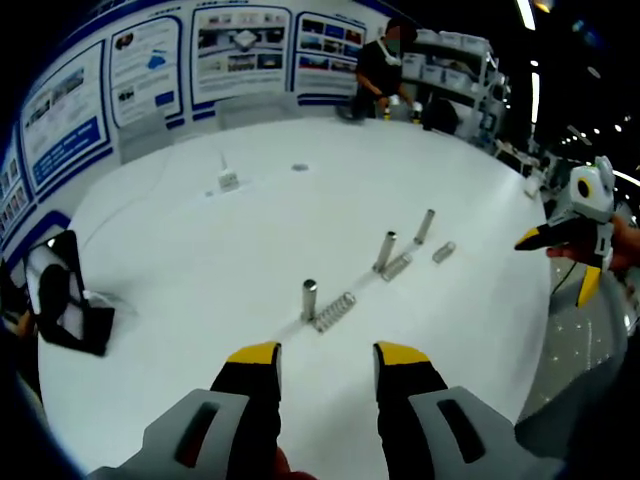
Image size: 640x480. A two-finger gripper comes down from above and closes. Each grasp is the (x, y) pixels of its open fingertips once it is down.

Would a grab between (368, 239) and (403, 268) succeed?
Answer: Yes

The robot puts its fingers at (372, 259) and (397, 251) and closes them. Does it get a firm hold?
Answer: Yes

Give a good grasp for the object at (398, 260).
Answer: [[375, 246], [394, 253]]

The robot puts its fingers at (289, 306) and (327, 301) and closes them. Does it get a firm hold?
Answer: Yes

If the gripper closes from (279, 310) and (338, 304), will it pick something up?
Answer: Yes

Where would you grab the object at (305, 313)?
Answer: [[303, 277], [331, 328]]

